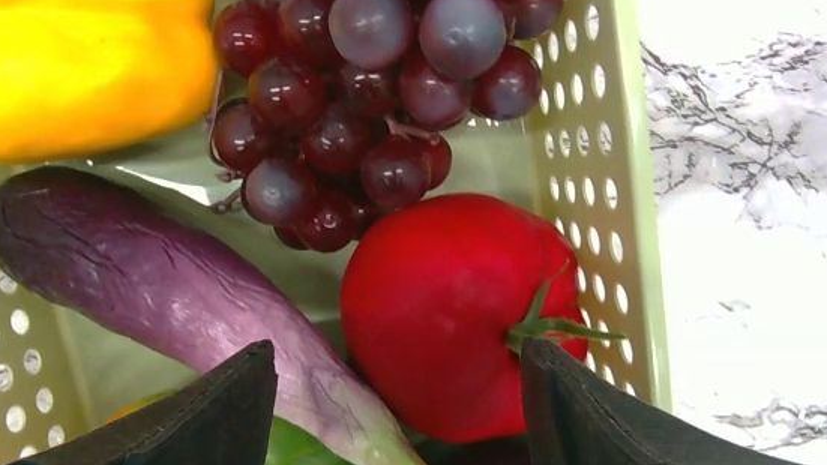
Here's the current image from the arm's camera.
Report fingertip-to-dark purple eggplant @ (74,236) range. I need it in metres. Format: JSON
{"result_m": 0.107}

From the tips of the fingers, how far is it to the yellow pepper @ (77,53)? I need it in metres. Format: JSON
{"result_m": 0.114}

